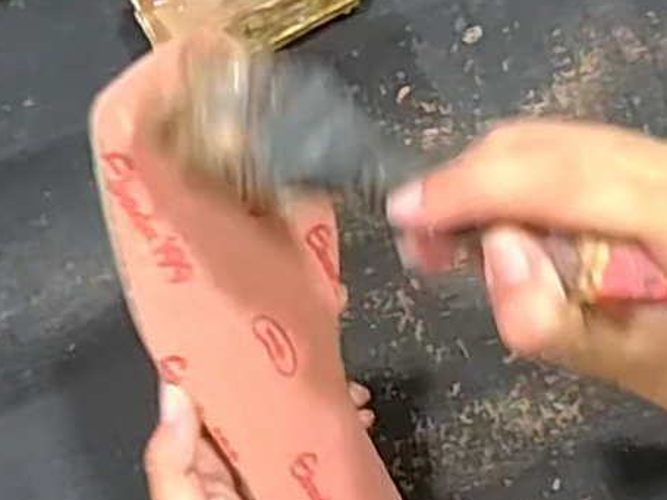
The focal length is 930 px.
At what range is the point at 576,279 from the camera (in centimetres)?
23.1

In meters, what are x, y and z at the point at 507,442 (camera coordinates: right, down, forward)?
(0.090, 0.098, 0.467)

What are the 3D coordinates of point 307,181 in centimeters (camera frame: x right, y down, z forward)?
(-0.7, -1.9, 25.7)

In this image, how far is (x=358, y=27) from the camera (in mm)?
553

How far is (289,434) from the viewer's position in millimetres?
340

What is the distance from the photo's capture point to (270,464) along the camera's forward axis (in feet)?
1.103

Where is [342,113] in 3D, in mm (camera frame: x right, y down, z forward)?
(3, -37, 257)

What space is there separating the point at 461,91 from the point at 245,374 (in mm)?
287

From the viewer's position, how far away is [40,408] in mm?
500

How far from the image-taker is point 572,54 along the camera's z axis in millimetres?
564

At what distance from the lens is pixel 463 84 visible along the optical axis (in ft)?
1.819

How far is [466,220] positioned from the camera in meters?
0.233

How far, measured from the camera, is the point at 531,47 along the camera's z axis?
1.837 ft
